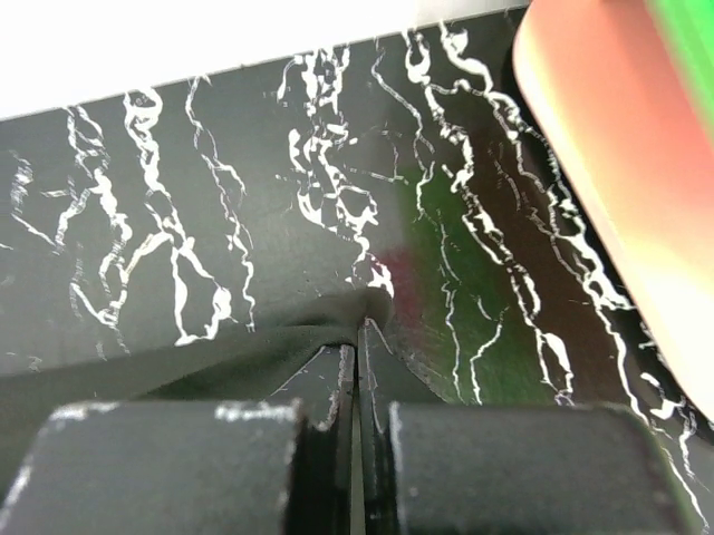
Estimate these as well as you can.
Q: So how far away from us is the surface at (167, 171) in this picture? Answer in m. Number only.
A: 0.312
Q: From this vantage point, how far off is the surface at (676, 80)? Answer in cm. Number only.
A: 31.9
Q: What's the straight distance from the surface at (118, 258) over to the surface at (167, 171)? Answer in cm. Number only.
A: 7.1
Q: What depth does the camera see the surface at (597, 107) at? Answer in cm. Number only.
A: 31.1
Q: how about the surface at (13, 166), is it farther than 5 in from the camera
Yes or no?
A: Yes.
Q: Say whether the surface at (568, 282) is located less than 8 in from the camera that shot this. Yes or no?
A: No.
